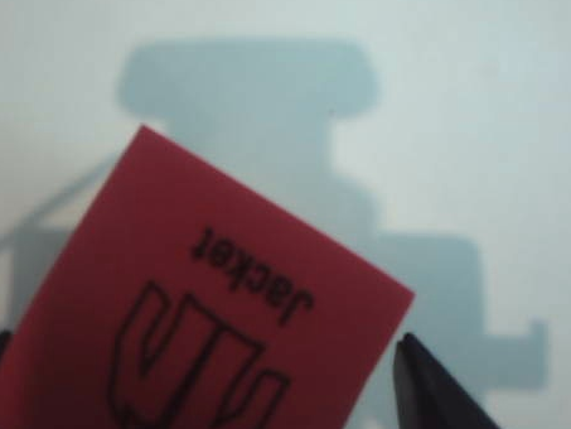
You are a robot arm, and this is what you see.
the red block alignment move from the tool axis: 0.1 centimeters left, then 1.6 centimeters up.
